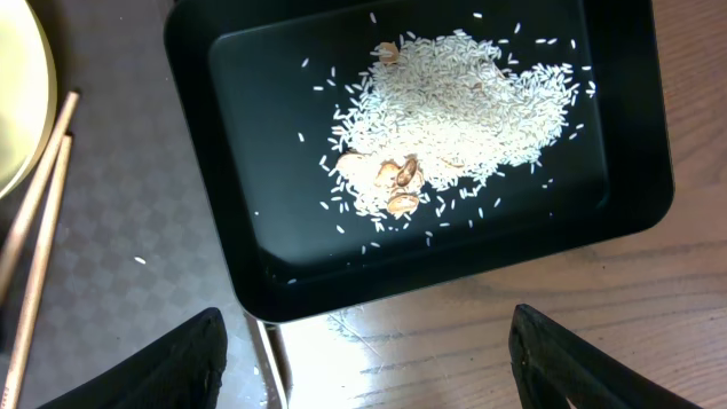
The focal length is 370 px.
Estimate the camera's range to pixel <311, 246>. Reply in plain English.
Pixel <311, 246> has a depth from the camera of 25.1 cm.
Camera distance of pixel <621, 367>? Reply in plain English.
The estimated depth of pixel <621, 367> from the camera is 6.4 cm.
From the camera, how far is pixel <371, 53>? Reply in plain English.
Looking through the camera, pixel <371, 53> is about 24.0 cm away.
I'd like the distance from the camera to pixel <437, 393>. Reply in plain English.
Relative to the camera, pixel <437, 393> sits at a depth of 27.4 cm.
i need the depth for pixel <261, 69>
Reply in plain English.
Pixel <261, 69> appears at a camera distance of 23.5 cm.
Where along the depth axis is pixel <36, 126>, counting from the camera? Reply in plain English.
Pixel <36, 126> appears at a camera distance of 21.9 cm.
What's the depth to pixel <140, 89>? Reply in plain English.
The depth of pixel <140, 89> is 23.0 cm.
